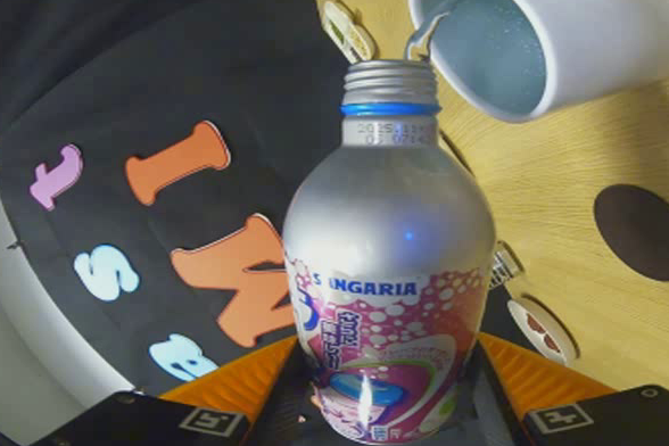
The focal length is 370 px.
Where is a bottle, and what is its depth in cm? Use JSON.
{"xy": [389, 236], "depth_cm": 9.0}
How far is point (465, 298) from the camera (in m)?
0.102
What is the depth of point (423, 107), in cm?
9.9
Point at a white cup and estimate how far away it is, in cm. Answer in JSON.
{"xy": [576, 25], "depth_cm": 8.4}
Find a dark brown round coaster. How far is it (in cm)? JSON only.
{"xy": [642, 224], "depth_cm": 19.7}
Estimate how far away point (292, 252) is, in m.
0.103
